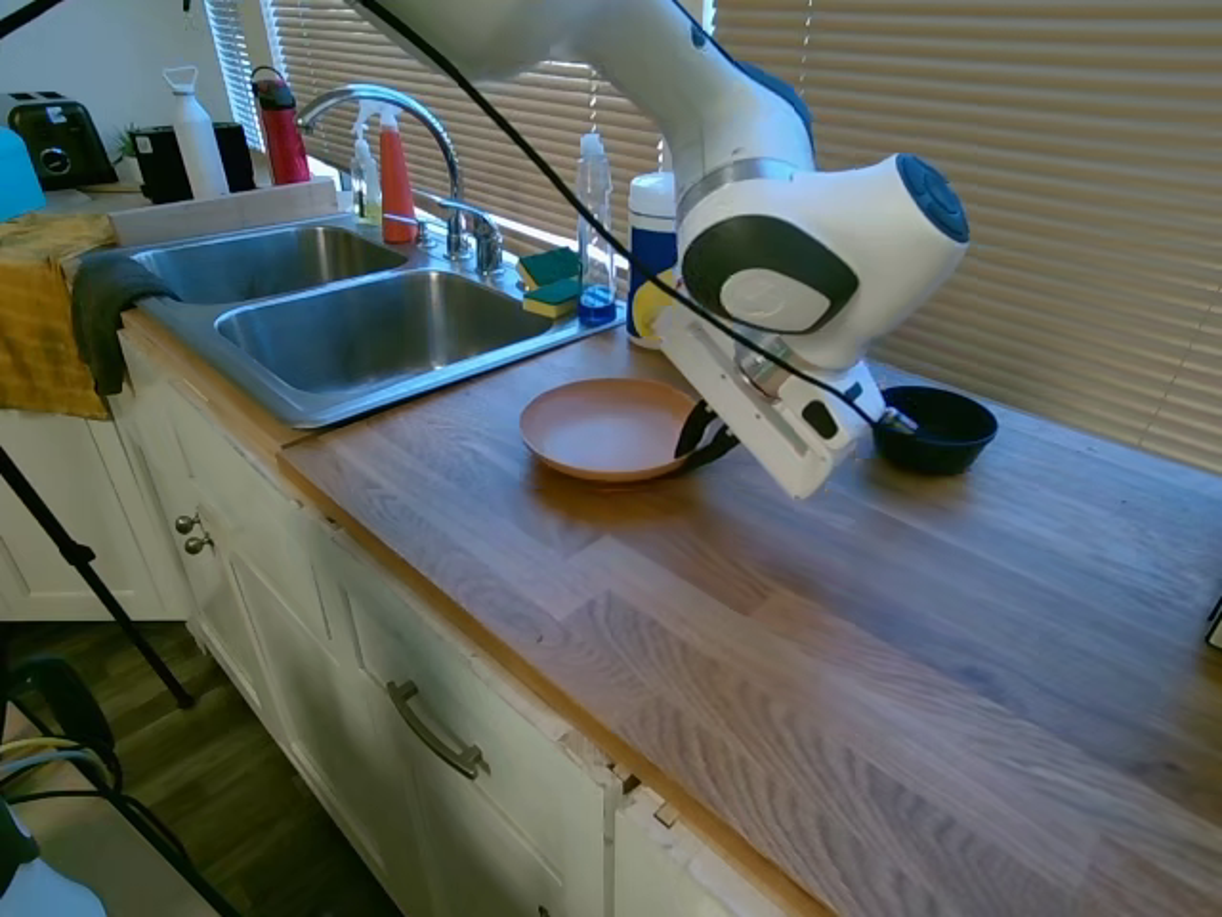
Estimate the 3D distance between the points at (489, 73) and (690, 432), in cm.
38.5
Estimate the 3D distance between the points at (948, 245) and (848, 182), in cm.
7.2
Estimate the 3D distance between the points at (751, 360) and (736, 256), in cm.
13.1
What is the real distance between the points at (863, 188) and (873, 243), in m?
0.032
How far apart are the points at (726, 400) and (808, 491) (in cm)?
10.0
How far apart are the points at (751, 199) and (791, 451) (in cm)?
22.9
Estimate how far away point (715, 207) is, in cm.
44.9
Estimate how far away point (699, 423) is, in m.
0.671
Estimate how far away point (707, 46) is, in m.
0.469
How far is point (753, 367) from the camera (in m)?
0.563
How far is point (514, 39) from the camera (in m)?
0.335
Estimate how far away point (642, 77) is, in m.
0.472
